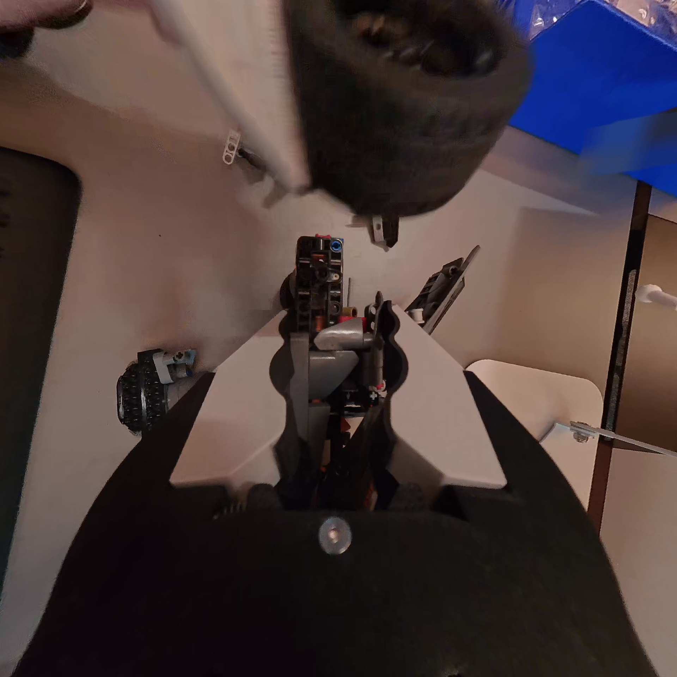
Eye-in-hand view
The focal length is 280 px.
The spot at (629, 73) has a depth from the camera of 20.1 cm.
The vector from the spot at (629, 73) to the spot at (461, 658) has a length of 34.0 cm.
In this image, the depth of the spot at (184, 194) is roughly 22.1 cm.
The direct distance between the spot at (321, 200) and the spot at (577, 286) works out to 27.2 cm.
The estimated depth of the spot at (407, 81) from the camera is 3.8 cm.
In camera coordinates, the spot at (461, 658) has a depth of 3.8 cm.
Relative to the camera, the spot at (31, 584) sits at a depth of 20.3 cm.
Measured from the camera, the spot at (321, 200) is 24.2 cm away.
